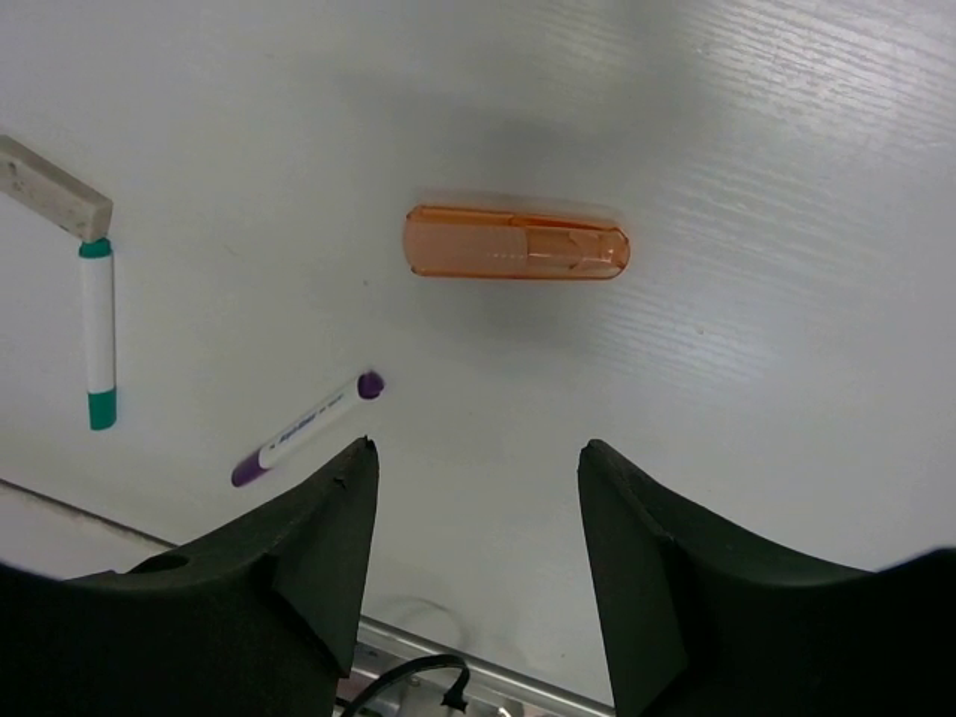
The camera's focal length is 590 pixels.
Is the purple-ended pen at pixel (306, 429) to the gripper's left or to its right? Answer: left
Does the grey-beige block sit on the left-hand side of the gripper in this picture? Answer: yes
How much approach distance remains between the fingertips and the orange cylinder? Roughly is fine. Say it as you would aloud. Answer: nine centimetres
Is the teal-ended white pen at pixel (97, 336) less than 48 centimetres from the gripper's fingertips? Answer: yes
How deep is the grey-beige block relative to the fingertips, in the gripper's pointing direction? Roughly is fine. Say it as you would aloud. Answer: fifteen centimetres
